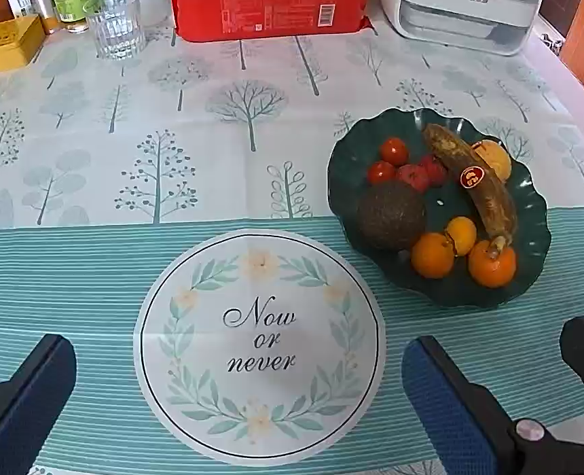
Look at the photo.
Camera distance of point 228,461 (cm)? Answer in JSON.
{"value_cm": 27.3}
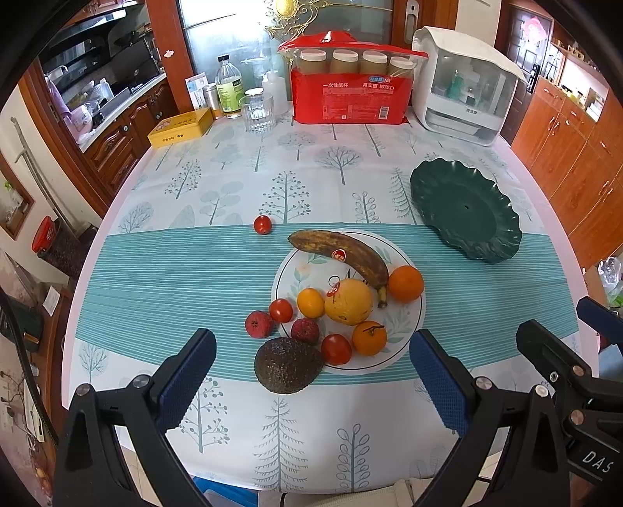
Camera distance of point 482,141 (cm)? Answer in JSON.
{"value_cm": 48.3}
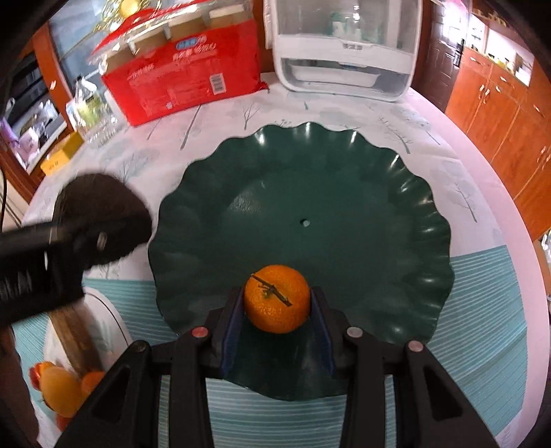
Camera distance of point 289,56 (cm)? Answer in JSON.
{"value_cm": 24.3}
